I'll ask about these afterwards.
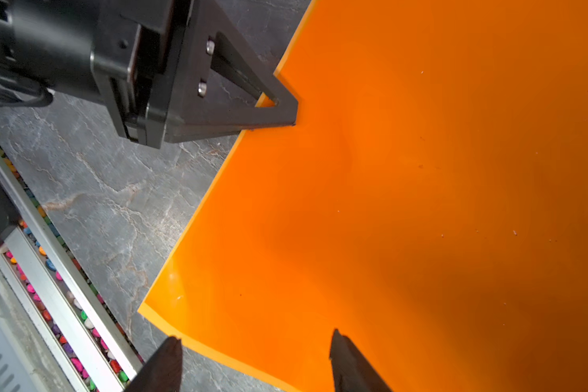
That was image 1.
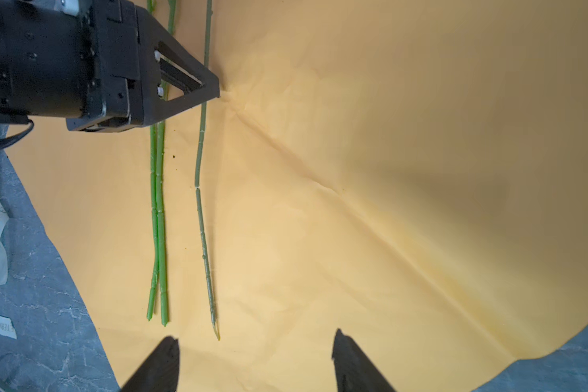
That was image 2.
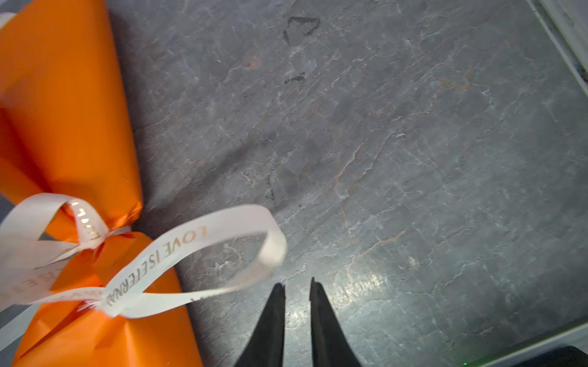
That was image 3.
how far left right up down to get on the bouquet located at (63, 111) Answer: left: 24.4 centimetres, then up: 4.8 centimetres
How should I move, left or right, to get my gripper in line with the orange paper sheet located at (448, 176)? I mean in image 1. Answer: right
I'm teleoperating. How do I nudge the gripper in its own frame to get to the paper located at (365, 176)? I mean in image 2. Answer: right: 8.0 centimetres, then up: 1.6 centimetres, then forward: 11.4 centimetres
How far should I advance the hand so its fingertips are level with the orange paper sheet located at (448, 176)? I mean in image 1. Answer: 11.6 centimetres
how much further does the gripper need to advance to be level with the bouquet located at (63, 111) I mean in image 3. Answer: 16.4 centimetres
